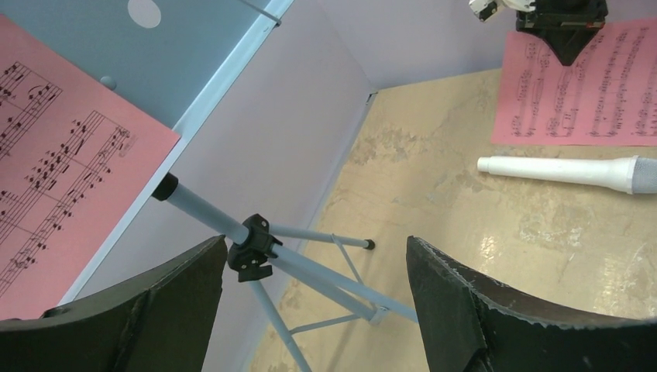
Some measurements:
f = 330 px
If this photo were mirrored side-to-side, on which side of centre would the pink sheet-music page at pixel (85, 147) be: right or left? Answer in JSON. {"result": "right"}
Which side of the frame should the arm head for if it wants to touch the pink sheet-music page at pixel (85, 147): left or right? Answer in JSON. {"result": "left"}
